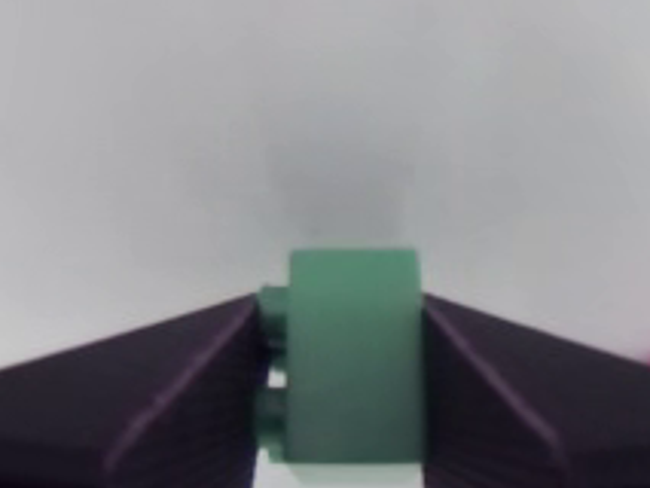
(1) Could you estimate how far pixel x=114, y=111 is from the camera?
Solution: 0.107 m
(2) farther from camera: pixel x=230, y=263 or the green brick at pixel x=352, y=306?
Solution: pixel x=230, y=263
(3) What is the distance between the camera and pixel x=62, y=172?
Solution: 0.117 m
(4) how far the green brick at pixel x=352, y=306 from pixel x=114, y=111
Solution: 0.049 m
